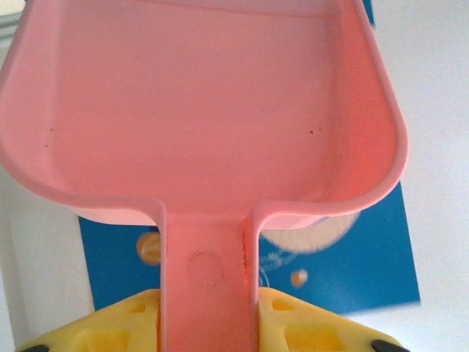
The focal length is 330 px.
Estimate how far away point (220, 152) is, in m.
0.139
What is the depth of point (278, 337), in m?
0.068
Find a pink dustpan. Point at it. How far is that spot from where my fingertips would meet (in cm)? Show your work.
Where the fingertips would meet: at (208, 307), depth ~ 9.4 cm
Pink dustpan: at (216, 116), depth ~ 14.4 cm
Forward = object depth - fingertip depth = 14.4 - 9.4 = 5.0 cm
Right of the fingertips ~ 0.4 cm
Down from the fingertips ~ -6.4 cm
Total distance = sqrt(forward**2 + right**2 + down**2) = sqrt(5.0**2 + 0.4**2 + (-6.4)**2) = 8.1 cm
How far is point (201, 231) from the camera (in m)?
0.088
